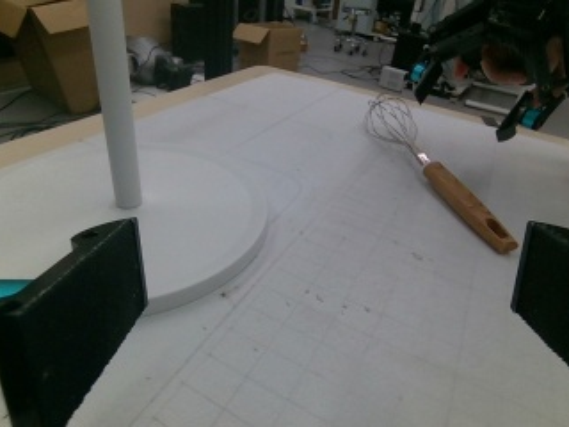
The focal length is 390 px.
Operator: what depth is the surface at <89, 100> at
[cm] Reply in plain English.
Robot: The depth of the surface at <89, 100> is 194.6 cm.
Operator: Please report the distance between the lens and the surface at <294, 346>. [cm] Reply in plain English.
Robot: The camera's distance to the surface at <294, 346> comes out to 21.0 cm.
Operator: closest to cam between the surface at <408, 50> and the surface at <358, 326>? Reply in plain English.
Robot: Of the surface at <408, 50> and the surface at <358, 326>, the lower depth value goes to the surface at <358, 326>.
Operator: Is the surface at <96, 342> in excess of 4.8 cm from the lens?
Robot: Yes
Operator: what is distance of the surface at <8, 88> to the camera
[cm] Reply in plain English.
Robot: Judging by eye, the surface at <8, 88> is 219.3 cm from the camera.
